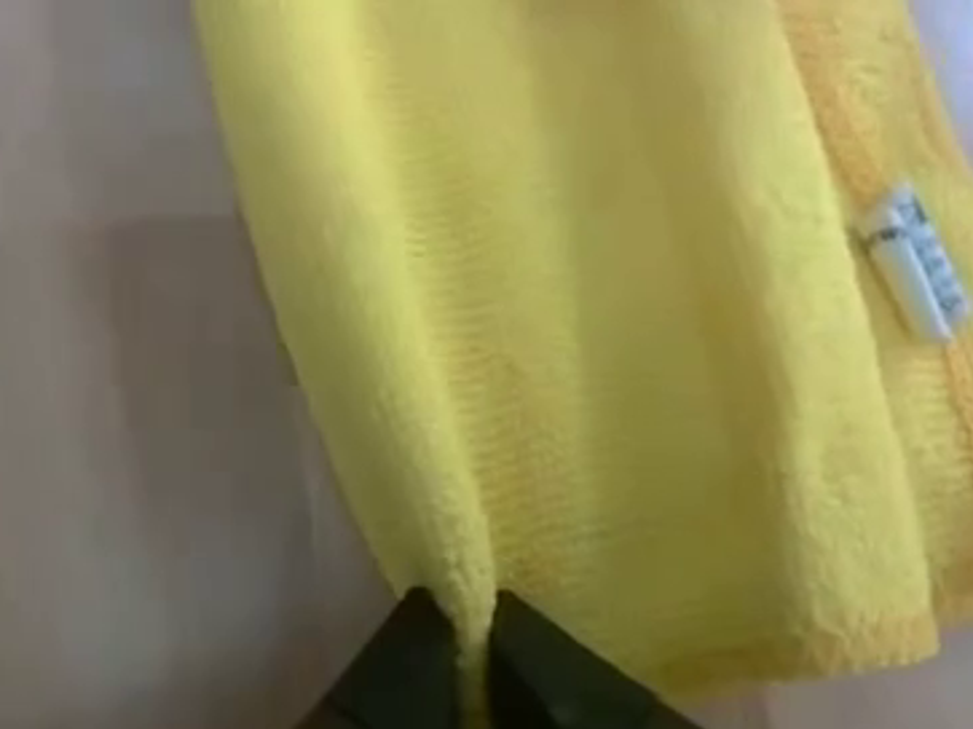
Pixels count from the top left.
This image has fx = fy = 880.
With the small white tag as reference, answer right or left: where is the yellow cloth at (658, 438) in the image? left
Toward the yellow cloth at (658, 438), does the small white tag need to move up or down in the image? down
